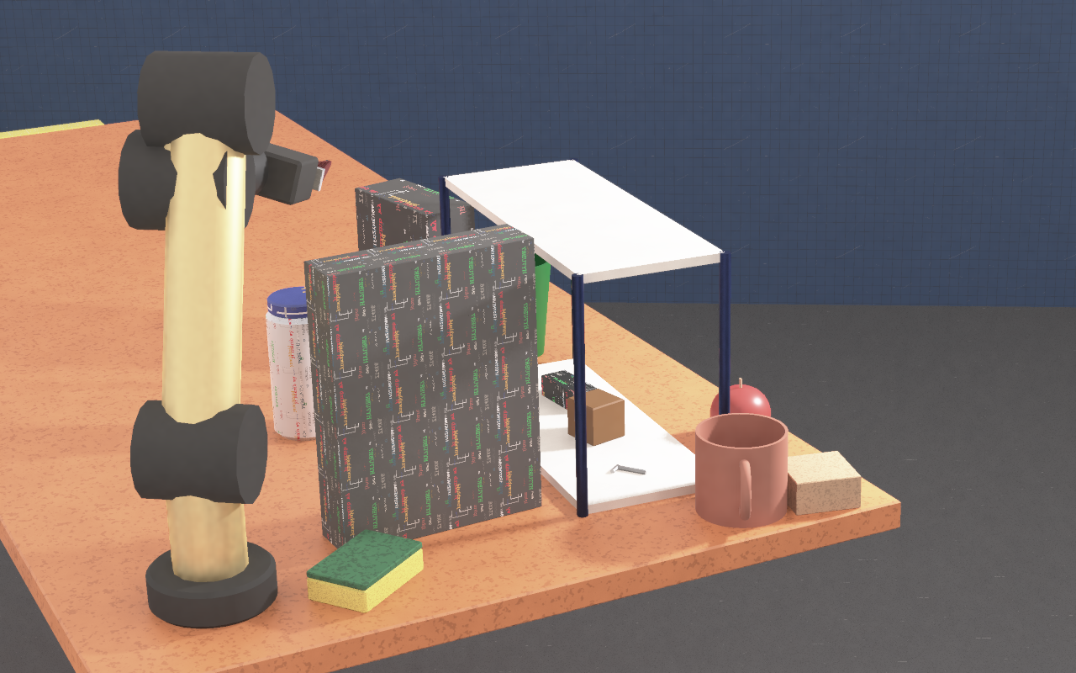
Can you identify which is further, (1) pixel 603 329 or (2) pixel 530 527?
(1) pixel 603 329

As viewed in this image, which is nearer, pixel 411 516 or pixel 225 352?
pixel 225 352

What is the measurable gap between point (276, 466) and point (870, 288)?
3378 mm

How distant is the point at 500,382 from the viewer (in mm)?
1957

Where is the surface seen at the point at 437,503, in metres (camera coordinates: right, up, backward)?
(-0.095, -0.158, -1.962)

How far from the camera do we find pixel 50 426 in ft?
7.382

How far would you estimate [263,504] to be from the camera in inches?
80.55

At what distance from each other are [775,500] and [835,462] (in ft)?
0.295

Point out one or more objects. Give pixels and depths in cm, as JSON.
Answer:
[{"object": "mug", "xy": [741, 470], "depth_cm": 192.2}]

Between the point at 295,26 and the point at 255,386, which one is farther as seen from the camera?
the point at 295,26

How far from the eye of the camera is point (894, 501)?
2013 mm

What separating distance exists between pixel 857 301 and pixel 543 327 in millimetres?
3034

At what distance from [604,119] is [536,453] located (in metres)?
3.301

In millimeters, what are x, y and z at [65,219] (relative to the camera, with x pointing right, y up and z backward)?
(-682, 168, -2988)

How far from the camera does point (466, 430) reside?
195.4cm

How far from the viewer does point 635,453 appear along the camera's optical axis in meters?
2.117

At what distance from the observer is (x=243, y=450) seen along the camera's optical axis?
177.2 centimetres

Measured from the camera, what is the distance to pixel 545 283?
2.382 meters
